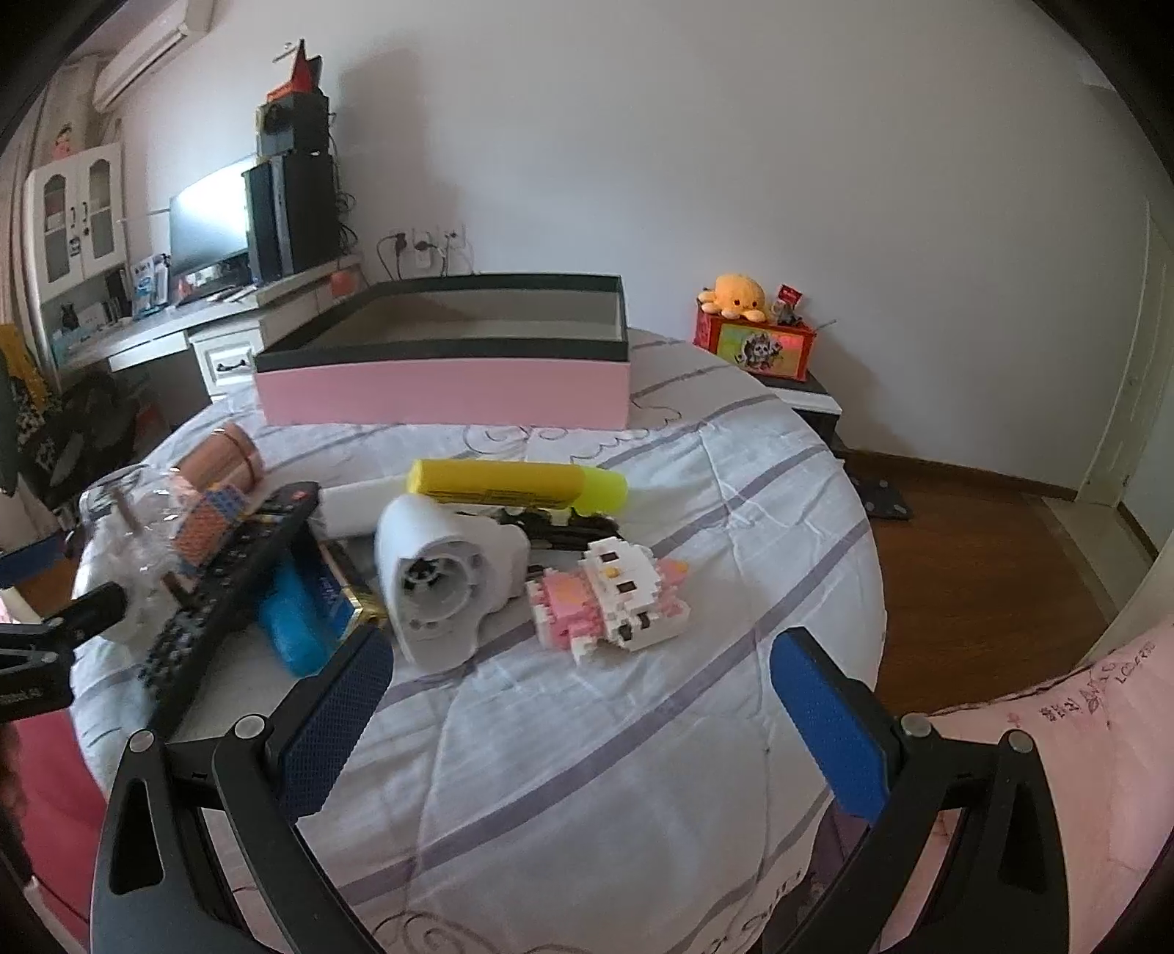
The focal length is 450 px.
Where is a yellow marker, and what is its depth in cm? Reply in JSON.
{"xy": [454, 481], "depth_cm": 17.2}
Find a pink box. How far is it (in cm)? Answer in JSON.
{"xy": [462, 349], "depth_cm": 25.9}
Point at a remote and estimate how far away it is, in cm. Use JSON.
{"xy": [230, 588], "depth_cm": 14.0}
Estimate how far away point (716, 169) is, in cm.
101.1
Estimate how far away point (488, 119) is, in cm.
94.8
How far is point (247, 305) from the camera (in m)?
0.790
